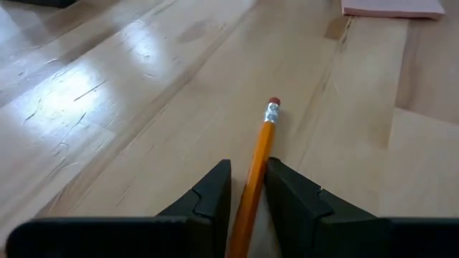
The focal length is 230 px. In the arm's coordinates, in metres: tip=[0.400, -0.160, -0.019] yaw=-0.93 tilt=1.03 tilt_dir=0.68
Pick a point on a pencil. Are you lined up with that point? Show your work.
Pencil: pixel (258, 172)
Spot straight below the gripper: (252, 171)
Error right in the image ≈ 0.001 m
Error up in the image ≈ -0.005 m
Image right, in the arm's axes = (cos(yaw), sin(yaw)) = (cos(-0.93), sin(-0.93)) = (0.598, -0.802)
Image up, in the arm's axes = (-sin(yaw), cos(yaw)) = (0.802, 0.598)
Move = error right × image right + error up × image up = 0.001 × (0.598, -0.802) + (-0.005) × (0.802, 0.598) = (-0.003, -0.004) m
Goal = tip + move = (0.400, -0.160) + (-0.003, -0.004) = (0.397, -0.164) m
Distance to move = √((-0.003)² + (-0.004)²) = 0.005 m
Lined up (within 0.02 m)? 0.005 < 0.02, so yes
